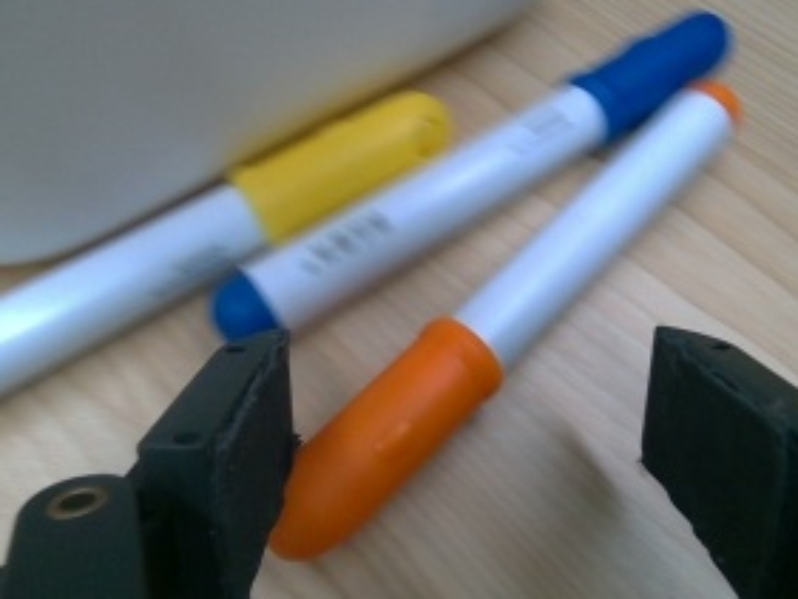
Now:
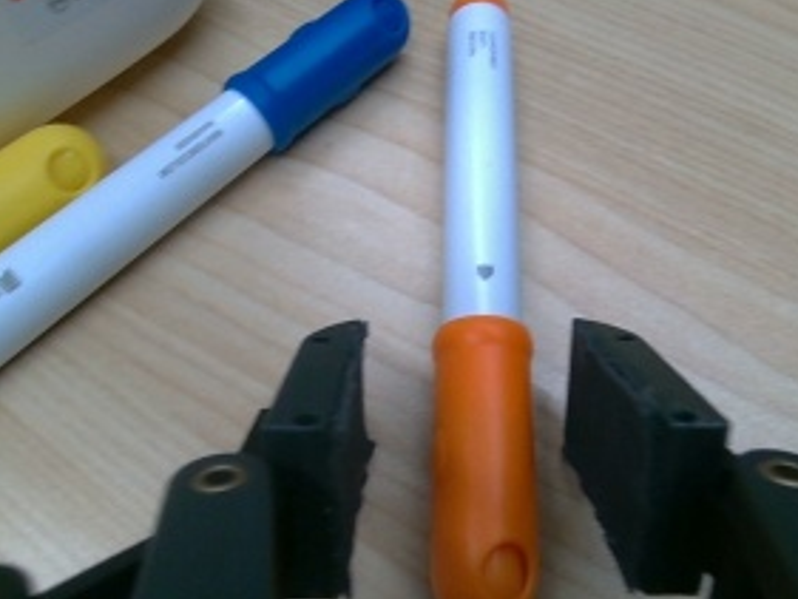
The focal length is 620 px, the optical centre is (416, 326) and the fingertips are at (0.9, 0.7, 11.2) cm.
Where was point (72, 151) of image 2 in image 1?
[431, 120]
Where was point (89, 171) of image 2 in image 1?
[442, 142]
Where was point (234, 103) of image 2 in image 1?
[581, 102]
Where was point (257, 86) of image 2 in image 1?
[603, 89]
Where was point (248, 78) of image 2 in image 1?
[594, 80]
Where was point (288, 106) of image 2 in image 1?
[626, 114]
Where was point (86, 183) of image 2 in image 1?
[438, 152]
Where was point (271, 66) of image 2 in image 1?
[615, 72]
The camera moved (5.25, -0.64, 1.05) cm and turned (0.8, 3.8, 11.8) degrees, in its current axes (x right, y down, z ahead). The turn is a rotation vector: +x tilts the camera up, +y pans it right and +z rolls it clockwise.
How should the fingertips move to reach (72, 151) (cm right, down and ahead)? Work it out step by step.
Same point in image 1: (431, 120)
Lens distortion: small
With the camera's turn undone = (431, 120) rotated by (-0.8, -3.8, -11.8) degrees = (349, 134)
Shift in x = 349 − 72 = 277 px
Pixels from centre = 349 − 416 = -67 px
Depth = (focal length × move right − pixels from centre × move ahead) ÷ shift = (620 × 5.25 − (-67) × 1.05) ÷ 277 = (3255 − (-70.35)) ÷ 277 = 3325.35 ÷ 277 = 12.0 cm
Right of the camera = (x − centre x) × depth ÷ focal length = (72 − 416) × 12.0 ÷ 620 = -6.7 cm
Down from the camera = (y − centre y) × depth ÷ focal length = (151 − 326) × 12.0 ÷ 620 = -3.4 cm
Offset = (right, down, depth) − fingertips = (-6.7, -3.4, 12.0) − (0.9, 0.7, 11.2) = (-7.6, -4.1, 0.8) cm
Is that point where the fingertips would close? no
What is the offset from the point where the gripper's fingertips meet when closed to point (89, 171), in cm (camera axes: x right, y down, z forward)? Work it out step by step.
Same point in image 1: (442, 142)
Lens distortion: small
With the camera's turn undone = (442, 142) rotated by (-0.8, -3.8, -11.8) degrees = (364, 154)
Shift in x = 364 − 89 = 275 px
Pixels from centre = 364 − 416 = -52 px
Depth = (focal length × move right − pixels from centre × move ahead) ÷ shift = (620 × 5.25 − (-52) × 1.05) ÷ 275 = (3255 − (-54.6)) ÷ 275 = 3309.6 ÷ 275 = 12.0 cm
Right of the camera = (x − centre x) × depth ÷ focal length = (89 − 416) × 12.0 ÷ 620 = -6.3 cm
Down from the camera = (y − centre y) × depth ÷ focal length = (171 − 326) × 12.0 ÷ 620 = -3.0 cm
Offset = (right, down, depth) − fingertips = (-6.3, -3.0, 12.0) − (0.9, 0.7, 11.2) = (-7.2, -3.7, 0.8) cm
Is that point where the fingertips would close? no
